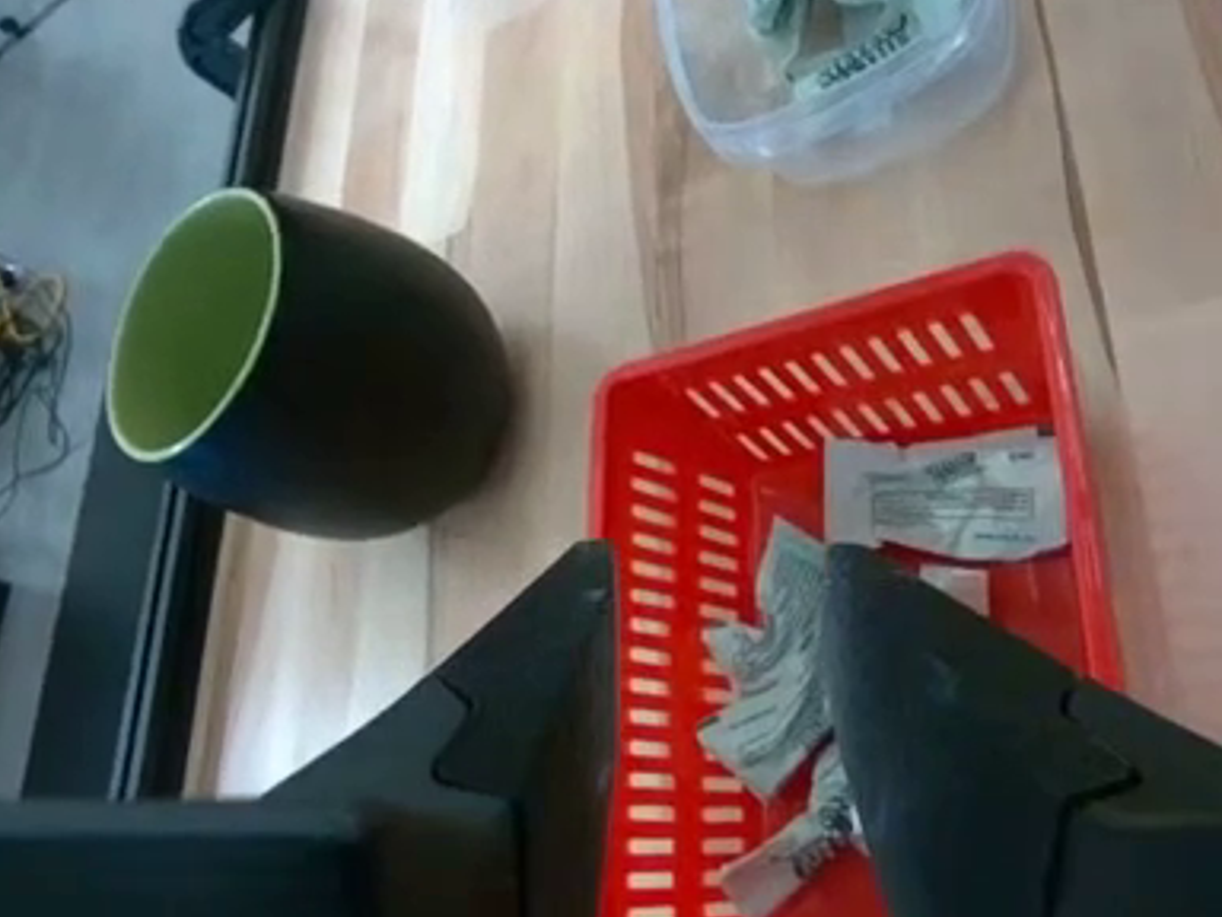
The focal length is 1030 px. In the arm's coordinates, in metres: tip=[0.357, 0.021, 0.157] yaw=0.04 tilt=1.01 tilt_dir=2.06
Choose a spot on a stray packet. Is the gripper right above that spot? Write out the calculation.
Stray packet: pixel (962, 498)
Spot straight below the gripper: (1085, 786)
Error right in the image ~ -0.010 m
Error up in the image ~ 0.063 m
Image right, in the arm's axes = (cos(yaw), sin(yaw)) = (cos(0.04), sin(0.04)) = (0.999, 0.040)
Image up, in the arm's axes = (-sin(yaw), cos(yaw)) = (-0.040, 0.999)
Move = error right * image right + error up * image up = -0.010 * (0.999, 0.040) + 0.063 * (-0.040, 0.999) = (-0.013, 0.063) m
New position = tip + move = (0.357, 0.021) + (-0.013, 0.063) = (0.344, 0.084) m
Length of the move = sqrt((-0.013)**2 + 0.063**2) = 0.064 m
Lined up (within 0.02 m)? 0.064 >= 0.02, so no
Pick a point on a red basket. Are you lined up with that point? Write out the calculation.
Red basket: pixel (927, 361)
Spot straight below the gripper: (1085, 786)
Error right in the image ~ -0.006 m
Error up in the image ~ 0.087 m
Image right, in the arm's axes = (cos(yaw), sin(yaw)) = (cos(0.04), sin(0.04)) = (0.999, 0.040)
Image up, in the arm's axes = (-sin(yaw), cos(yaw)) = (-0.040, 0.999)
Move = error right * image right + error up * image up = -0.006 * (0.999, 0.040) + 0.087 * (-0.040, 0.999) = (-0.009, 0.087) m
New position = tip + move = (0.357, 0.021) + (-0.009, 0.087) = (0.348, 0.108) m
Length of the move = sqrt((-0.009)**2 + 0.087**2) = 0.087 m
Lined up (within 0.02 m)? 0.087 >= 0.02, so no
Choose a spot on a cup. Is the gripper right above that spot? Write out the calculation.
Cup: pixel (307, 386)
Spot straight below the gripper: (1085, 786)
Error right in the image ~ -0.159 m
Error up in the image ~ 0.107 m
Image right, in the arm's axes = (cos(yaw), sin(yaw)) = (cos(0.04), sin(0.04)) = (0.999, 0.040)
Image up, in the arm's axes = (-sin(yaw), cos(yaw)) = (-0.040, 0.999)
Move = error right * image right + error up * image up = -0.159 * (0.999, 0.040) + 0.107 * (-0.040, 0.999) = (-0.163, 0.101) m
New position = tip + move = (0.357, 0.021) + (-0.163, 0.101) = (0.194, 0.122) m
Length of the move = sqrt((-0.163)**2 + 0.101**2) = 0.192 m
Lined up (within 0.02 m)? 0.192 >= 0.02, so no
